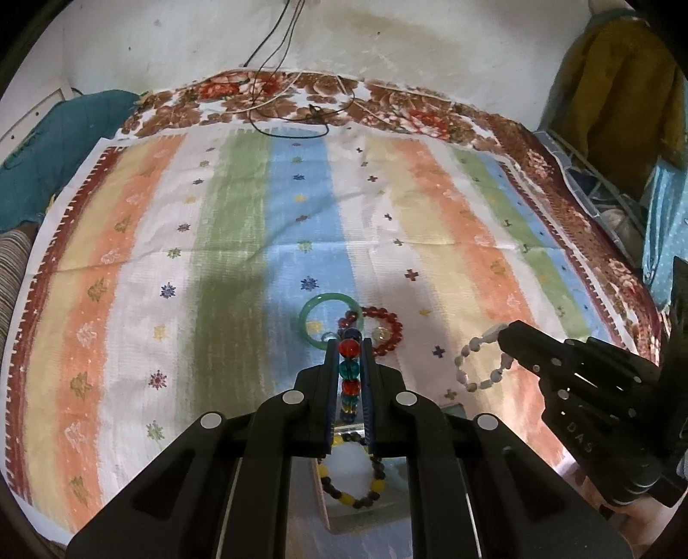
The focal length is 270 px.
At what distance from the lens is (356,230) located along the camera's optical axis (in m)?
0.40

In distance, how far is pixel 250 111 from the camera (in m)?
0.57

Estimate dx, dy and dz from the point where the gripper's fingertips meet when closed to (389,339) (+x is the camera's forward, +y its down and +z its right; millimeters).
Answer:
(178, 32, 49)

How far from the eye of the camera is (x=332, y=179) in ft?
1.52

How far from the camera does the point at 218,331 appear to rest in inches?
10.61

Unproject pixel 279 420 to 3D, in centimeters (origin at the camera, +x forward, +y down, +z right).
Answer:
(6.6, 3.9, -2.0)

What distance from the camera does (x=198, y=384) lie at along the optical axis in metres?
0.23

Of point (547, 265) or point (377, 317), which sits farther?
point (547, 265)

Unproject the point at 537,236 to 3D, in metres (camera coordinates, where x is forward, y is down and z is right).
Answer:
(0.541, -0.120, 0.481)

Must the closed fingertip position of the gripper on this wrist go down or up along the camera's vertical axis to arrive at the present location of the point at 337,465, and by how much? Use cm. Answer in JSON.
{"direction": "down", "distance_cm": 14.4}

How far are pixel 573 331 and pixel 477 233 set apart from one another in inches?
11.44

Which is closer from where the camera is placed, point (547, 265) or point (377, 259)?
point (377, 259)

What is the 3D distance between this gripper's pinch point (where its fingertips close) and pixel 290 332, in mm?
176

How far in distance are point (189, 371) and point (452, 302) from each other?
0.35m

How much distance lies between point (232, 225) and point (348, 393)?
1.081 feet

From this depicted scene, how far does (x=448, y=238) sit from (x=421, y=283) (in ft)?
0.41

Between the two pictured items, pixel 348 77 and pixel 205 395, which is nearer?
pixel 205 395

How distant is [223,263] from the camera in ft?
1.05

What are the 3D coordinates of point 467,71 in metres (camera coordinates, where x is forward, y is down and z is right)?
(0.707, -0.837, 0.468)

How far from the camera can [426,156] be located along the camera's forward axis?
23.96 inches

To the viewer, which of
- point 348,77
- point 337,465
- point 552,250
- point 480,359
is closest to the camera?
point 337,465

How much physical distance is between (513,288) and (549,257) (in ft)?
0.73

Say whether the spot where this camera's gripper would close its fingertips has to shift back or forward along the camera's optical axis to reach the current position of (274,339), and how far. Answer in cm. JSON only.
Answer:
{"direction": "forward", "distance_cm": 15.1}

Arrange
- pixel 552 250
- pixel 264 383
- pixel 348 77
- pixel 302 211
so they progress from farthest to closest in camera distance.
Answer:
pixel 348 77, pixel 552 250, pixel 302 211, pixel 264 383

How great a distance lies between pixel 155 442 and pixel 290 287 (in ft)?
0.81

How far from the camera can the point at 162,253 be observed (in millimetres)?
305

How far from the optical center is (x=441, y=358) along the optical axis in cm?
30.5
